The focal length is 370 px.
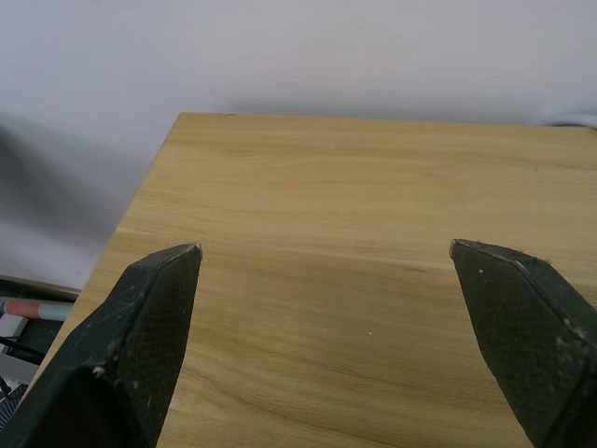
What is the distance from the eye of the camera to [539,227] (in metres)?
0.206

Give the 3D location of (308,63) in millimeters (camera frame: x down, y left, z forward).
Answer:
(-106, -7, 244)

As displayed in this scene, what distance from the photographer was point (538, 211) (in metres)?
0.214

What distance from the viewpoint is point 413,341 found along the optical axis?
0.171 m

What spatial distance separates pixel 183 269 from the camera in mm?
89

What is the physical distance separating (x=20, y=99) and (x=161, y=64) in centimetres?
17.4

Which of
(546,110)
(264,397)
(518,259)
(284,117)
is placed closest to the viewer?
(518,259)

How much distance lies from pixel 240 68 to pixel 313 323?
0.182 meters

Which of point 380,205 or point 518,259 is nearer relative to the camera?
point 518,259

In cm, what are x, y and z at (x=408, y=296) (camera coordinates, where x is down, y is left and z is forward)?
(3.7, -5.7, 18.8)

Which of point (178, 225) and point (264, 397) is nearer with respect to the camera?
point (264, 397)

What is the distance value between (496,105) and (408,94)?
0.057m

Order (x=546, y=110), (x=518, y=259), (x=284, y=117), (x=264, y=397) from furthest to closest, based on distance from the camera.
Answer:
(x=284, y=117)
(x=546, y=110)
(x=264, y=397)
(x=518, y=259)

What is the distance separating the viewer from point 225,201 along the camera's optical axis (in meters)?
0.252

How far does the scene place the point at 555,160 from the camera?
23.2cm

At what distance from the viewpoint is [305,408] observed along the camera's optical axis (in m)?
0.161

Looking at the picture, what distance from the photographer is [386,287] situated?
0.193 meters

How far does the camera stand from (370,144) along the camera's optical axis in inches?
10.33

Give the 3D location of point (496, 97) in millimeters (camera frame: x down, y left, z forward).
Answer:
(-80, -127, 231)

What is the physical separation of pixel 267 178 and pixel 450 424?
0.590 ft

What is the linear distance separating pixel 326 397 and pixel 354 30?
0.203 metres

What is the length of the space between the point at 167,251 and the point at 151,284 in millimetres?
22

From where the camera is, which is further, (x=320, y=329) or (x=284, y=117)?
(x=284, y=117)
